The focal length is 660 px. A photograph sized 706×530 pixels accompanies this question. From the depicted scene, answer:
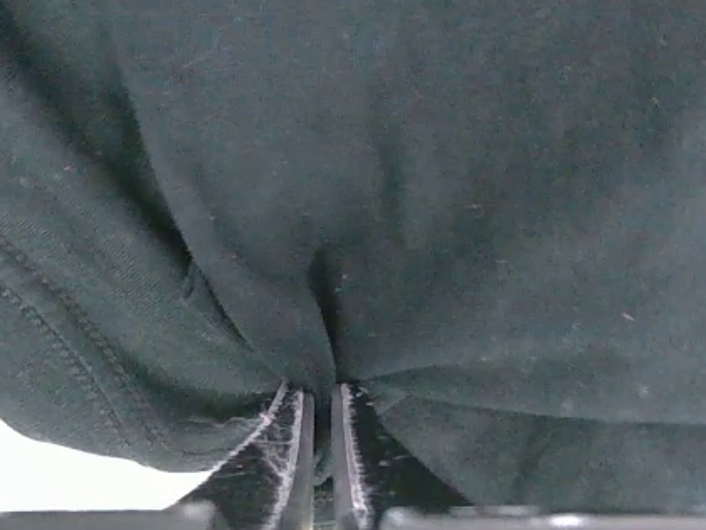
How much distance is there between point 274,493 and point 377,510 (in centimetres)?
1.4

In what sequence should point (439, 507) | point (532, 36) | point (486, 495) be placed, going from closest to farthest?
1. point (439, 507)
2. point (532, 36)
3. point (486, 495)

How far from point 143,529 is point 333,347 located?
4.14 inches

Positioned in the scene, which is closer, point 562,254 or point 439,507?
point 439,507

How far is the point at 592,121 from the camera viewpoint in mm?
120

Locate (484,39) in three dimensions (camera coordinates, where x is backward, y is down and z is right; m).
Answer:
(-0.116, -0.039, 0.023)

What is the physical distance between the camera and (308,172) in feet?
0.40

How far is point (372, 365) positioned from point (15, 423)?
76 millimetres

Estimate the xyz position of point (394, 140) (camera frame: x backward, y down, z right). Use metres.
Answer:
(-0.122, -0.023, 0.008)

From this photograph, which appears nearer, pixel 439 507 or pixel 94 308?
pixel 439 507

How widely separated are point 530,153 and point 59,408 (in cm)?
10.7

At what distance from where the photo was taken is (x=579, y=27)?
0.12 meters

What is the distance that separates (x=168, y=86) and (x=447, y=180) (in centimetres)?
5.4

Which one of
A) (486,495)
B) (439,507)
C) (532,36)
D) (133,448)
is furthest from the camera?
(486,495)

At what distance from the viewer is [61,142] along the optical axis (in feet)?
0.39

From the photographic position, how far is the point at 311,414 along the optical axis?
129 millimetres

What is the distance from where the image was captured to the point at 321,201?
0.13 m

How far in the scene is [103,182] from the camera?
0.400 feet

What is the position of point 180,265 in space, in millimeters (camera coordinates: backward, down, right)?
(-129, 0, -34)

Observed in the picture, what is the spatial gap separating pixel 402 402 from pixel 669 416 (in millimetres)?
61

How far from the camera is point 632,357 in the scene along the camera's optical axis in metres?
0.14

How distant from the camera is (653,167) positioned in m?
0.12
